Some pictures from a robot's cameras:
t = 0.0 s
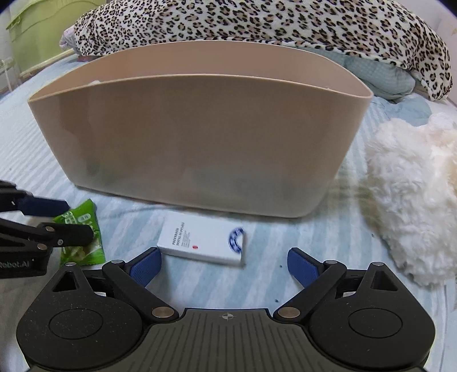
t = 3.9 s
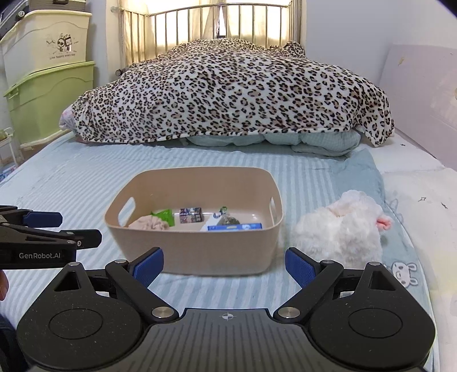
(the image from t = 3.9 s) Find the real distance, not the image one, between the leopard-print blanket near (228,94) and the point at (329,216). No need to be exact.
~537 mm
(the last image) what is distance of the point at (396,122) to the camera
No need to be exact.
~857 mm
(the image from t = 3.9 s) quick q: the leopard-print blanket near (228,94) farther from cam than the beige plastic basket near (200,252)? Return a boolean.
true
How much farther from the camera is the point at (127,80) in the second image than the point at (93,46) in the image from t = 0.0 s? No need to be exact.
241 mm
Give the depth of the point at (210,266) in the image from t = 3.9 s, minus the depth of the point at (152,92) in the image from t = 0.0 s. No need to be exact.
237 mm
